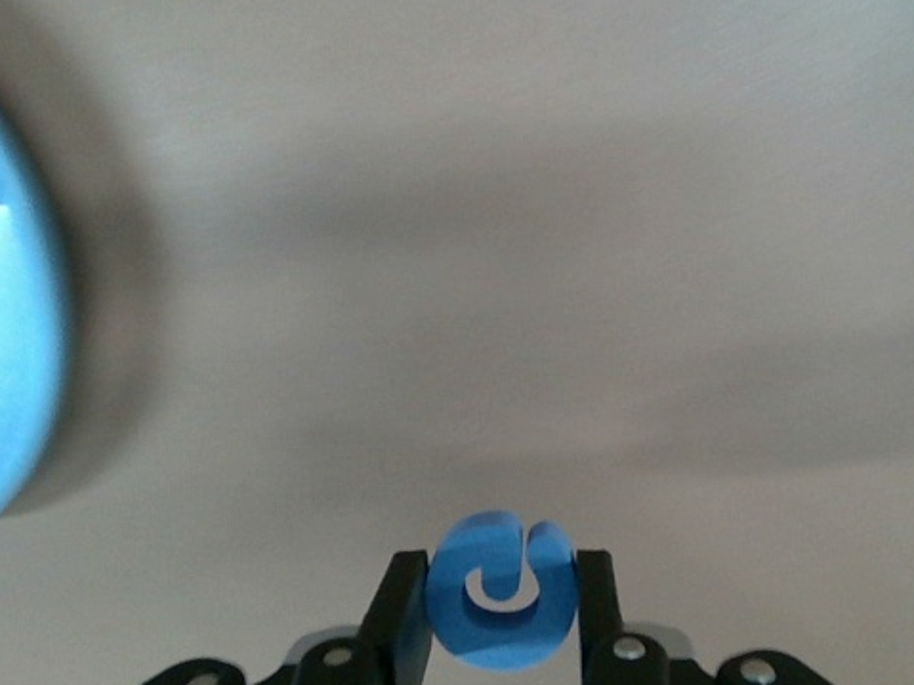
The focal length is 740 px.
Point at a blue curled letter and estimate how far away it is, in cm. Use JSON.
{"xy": [497, 640], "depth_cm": 14.2}
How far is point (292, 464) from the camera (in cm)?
23.0
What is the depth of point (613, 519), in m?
0.225
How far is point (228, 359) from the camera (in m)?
0.222
